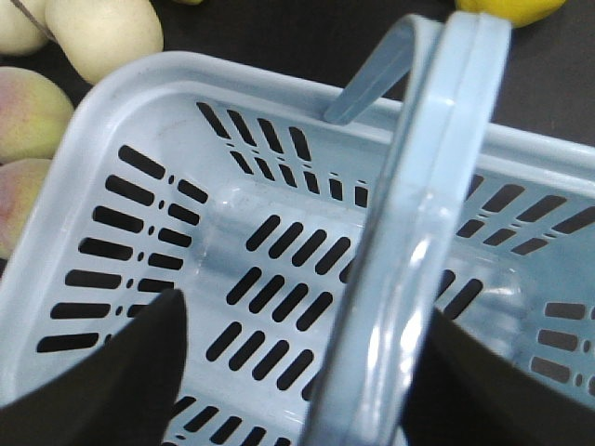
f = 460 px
[request] What's nearer the camera in this picture, pixel (x=244, y=125) or the raised loop handle @ (x=409, y=242)?
[reply] The raised loop handle @ (x=409, y=242).
[request] Estimate the camera's range to pixel (x=88, y=179). In mm, please. Roughly is fine.
[reply] Roughly 215 mm.
[request] Let me know how far beyond pixel (x=390, y=281) pixel (x=510, y=266) sits along the viewing direction. In mm, please. Roughly is fine.
[reply] Roughly 226 mm.
[request] Need to know how much deeper pixel (x=100, y=270) is than pixel (x=408, y=380). In mm, please. Roughly is fine.
[reply] Roughly 160 mm.
[request] At what distance from the camera does pixel (x=141, y=73) appear (mm)? Roughly is fine.
[reply] Roughly 217 mm.
[request] how far between pixel (x=141, y=73) and the raised loop handle @ (x=409, y=242)
In mm, please. Roughly is fine.
[reply] Roughly 174 mm.
